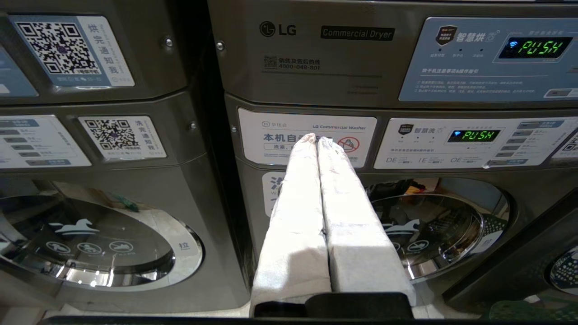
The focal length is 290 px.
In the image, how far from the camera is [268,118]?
409 mm

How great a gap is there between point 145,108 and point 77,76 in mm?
81

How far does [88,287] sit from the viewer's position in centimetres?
86.2

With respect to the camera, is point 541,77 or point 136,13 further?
point 541,77

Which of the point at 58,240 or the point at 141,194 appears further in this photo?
the point at 58,240

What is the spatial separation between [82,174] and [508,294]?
1230 millimetres

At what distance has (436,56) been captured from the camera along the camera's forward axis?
0.33 m

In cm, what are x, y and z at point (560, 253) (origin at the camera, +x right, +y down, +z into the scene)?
(67.6, 22.3, 73.6)

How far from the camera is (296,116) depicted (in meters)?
0.40

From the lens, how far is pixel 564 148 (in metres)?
0.47

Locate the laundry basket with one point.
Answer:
(524, 311)

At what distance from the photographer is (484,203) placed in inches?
23.49

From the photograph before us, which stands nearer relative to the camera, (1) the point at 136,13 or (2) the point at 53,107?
(1) the point at 136,13

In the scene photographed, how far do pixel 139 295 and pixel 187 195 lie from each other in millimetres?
606

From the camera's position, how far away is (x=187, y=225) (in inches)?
25.74

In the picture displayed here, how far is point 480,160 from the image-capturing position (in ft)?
1.55

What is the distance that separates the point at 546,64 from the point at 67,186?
2.386 ft

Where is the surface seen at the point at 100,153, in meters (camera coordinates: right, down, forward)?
(-0.289, -0.017, 0.458)
